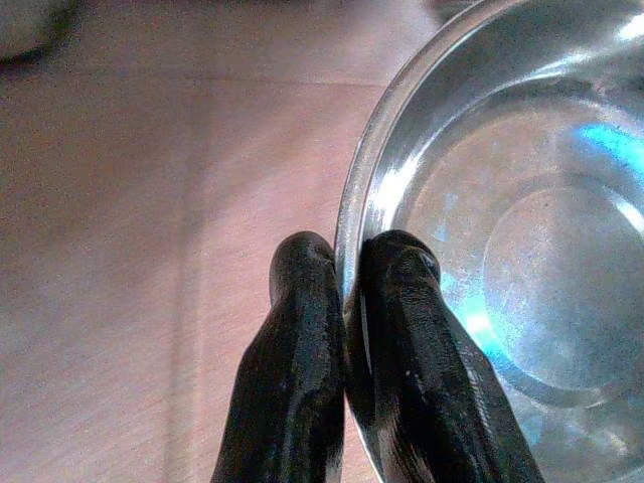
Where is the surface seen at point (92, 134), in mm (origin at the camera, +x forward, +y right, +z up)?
(189, -110, 50)

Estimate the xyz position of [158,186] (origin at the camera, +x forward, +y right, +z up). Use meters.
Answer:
(0.177, -0.074, 0.024)

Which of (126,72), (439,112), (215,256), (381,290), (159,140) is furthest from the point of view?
(126,72)

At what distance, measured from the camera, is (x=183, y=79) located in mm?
222

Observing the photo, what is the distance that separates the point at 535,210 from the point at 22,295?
17.8 centimetres

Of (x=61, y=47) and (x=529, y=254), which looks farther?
(x=61, y=47)

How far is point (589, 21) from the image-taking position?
0.12 m

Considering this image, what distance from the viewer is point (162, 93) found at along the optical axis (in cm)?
21.3

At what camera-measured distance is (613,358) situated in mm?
131

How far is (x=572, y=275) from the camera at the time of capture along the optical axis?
0.13 m

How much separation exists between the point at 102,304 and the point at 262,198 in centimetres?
7.6

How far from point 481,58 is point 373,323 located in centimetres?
7.9

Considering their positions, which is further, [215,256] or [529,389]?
[215,256]

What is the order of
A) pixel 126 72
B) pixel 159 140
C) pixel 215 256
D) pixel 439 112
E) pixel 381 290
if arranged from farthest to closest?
pixel 126 72
pixel 159 140
pixel 215 256
pixel 439 112
pixel 381 290

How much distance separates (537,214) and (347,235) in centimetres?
7.7

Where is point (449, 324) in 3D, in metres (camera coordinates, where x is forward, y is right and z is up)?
(0.066, 0.020, -0.014)

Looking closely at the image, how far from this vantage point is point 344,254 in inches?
3.37

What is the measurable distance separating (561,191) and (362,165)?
84mm

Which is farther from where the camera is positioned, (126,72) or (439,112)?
(126,72)

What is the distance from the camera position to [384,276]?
0.258ft

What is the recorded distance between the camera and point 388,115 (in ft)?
0.29

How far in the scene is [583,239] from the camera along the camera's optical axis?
0.13m

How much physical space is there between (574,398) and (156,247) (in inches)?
6.16
